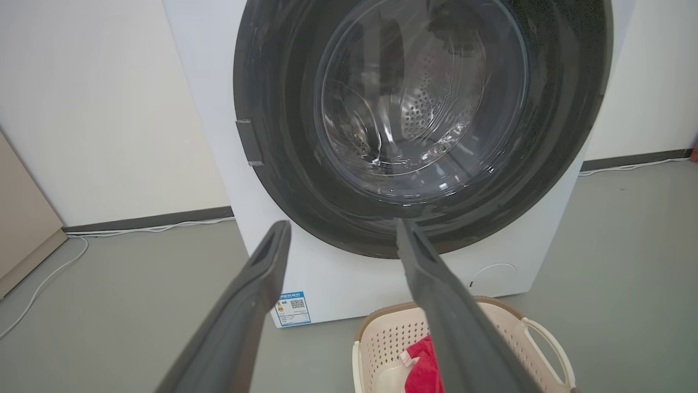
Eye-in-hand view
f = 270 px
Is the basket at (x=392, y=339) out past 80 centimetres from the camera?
no
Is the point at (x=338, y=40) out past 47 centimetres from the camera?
no
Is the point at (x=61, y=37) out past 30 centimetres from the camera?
yes
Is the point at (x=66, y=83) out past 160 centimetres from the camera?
no
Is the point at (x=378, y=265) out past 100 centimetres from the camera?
no
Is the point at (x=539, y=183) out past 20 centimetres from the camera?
yes
